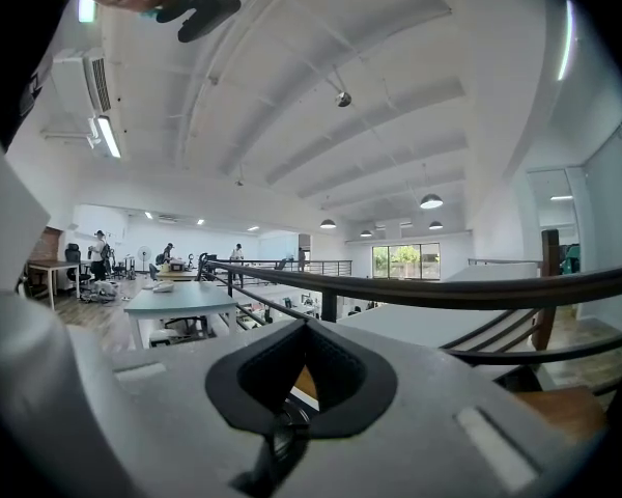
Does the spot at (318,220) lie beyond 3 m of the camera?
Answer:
Yes
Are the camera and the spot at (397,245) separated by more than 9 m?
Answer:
No
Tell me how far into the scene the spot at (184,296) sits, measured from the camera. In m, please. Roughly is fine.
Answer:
1.0
